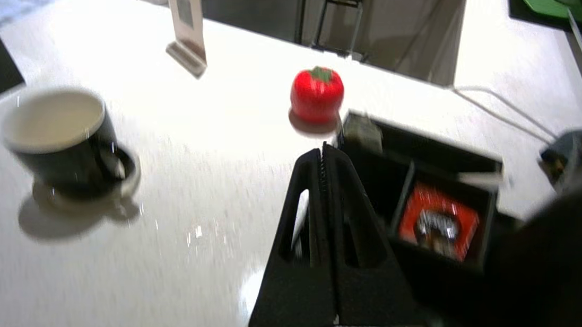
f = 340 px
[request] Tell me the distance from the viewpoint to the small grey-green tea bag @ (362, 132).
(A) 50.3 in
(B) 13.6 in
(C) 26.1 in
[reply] B
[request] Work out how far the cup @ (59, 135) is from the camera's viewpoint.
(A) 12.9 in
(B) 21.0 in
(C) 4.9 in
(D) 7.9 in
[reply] A
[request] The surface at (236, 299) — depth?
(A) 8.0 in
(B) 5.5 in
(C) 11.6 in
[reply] C
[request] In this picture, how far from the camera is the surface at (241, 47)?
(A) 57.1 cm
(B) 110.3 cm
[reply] A
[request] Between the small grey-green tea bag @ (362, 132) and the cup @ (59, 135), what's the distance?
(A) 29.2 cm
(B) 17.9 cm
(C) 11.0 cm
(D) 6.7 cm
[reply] A
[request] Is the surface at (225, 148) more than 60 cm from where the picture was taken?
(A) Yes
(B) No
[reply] B
